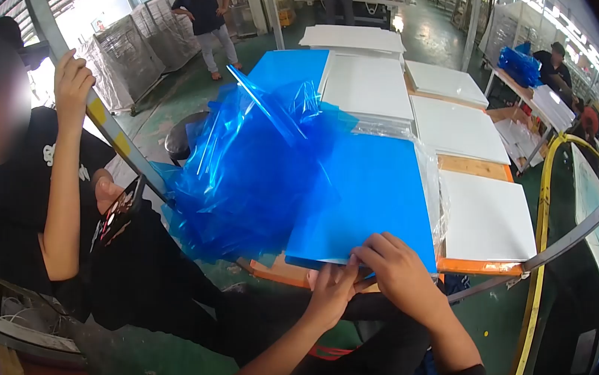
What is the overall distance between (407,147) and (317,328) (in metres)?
0.44

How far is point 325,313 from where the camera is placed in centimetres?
29.4

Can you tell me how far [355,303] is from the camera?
0.78 m

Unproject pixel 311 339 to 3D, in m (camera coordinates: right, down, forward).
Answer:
(0.021, 0.235, 0.298)

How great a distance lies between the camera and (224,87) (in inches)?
19.95

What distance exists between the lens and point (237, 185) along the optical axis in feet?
1.37

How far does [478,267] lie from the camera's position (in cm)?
40.5

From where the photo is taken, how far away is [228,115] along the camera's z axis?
0.46m

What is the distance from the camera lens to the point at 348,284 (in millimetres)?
302

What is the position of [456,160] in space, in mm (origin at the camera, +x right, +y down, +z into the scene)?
(461, -83, 552)

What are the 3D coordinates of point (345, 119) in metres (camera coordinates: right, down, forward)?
(0.106, -0.155, 0.498)

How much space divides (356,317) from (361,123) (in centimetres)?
72.6

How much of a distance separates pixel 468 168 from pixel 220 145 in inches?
26.55

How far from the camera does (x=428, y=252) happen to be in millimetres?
328

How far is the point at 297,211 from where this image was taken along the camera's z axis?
0.39m

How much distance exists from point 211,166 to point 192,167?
5.9cm
